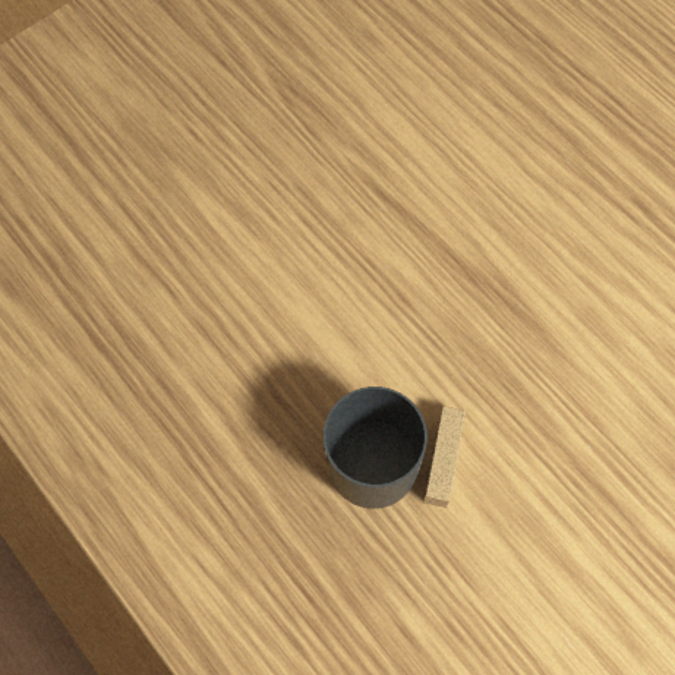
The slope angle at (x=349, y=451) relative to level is 0 deg.
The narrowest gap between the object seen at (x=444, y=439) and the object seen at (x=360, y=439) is 11 mm.
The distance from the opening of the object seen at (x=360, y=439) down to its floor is 98 mm.
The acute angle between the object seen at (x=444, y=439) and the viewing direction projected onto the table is 15 deg.
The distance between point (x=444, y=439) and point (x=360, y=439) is 85 mm.
